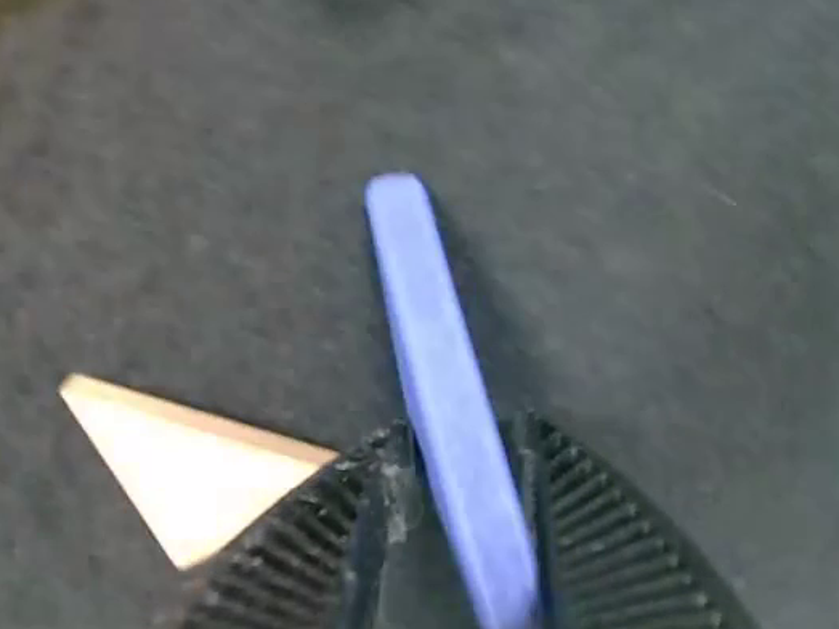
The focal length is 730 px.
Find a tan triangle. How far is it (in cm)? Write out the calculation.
Location: (193, 466)
Opposite edges: (160, 543), (201, 411)
Size in pixels = sqrt((201 - 160)**2 + (543 - 411)**2) = 138 px
True size ~ 2.4 cm
Depth = focal length * true size / size in pixels = 730 * 2.4 / 138 = 12.7 cm
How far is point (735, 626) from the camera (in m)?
0.086
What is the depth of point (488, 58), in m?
0.116
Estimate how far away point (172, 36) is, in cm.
10.6
